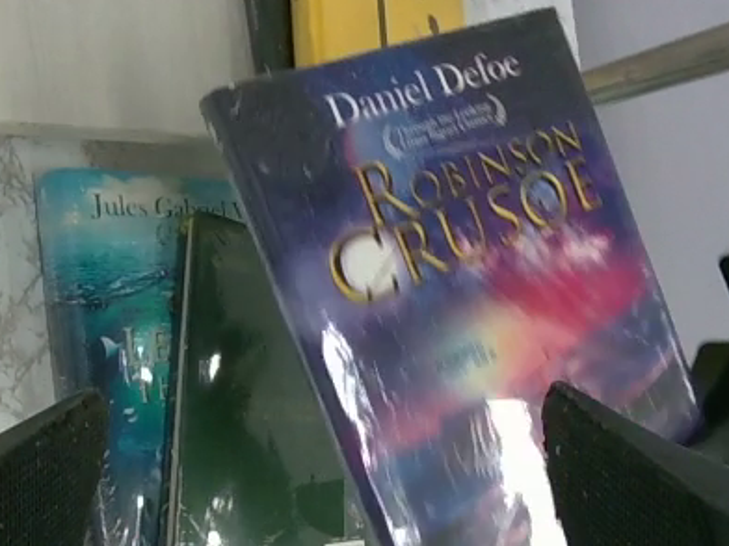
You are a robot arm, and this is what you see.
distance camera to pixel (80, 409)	12.8 centimeters.
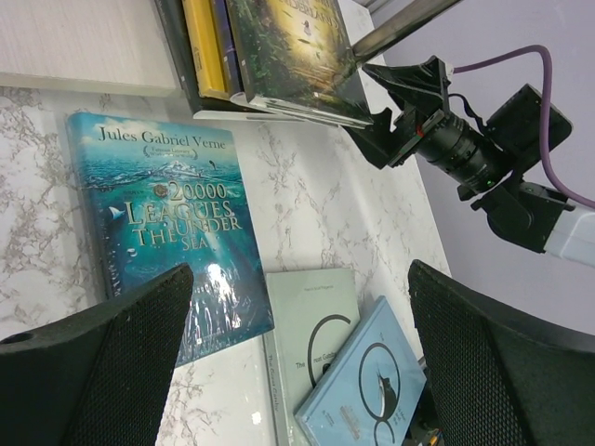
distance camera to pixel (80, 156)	28.0 centimeters.
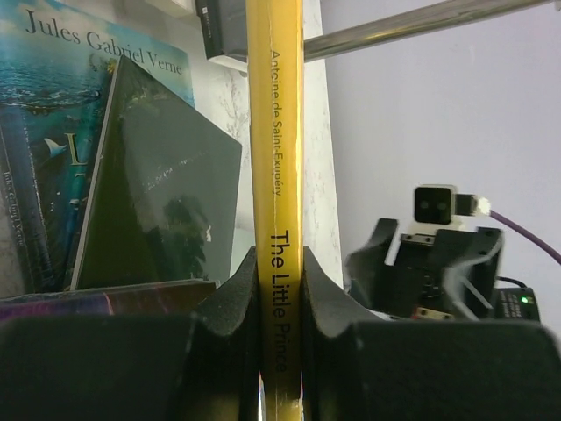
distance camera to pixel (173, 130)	25.6 centimeters.
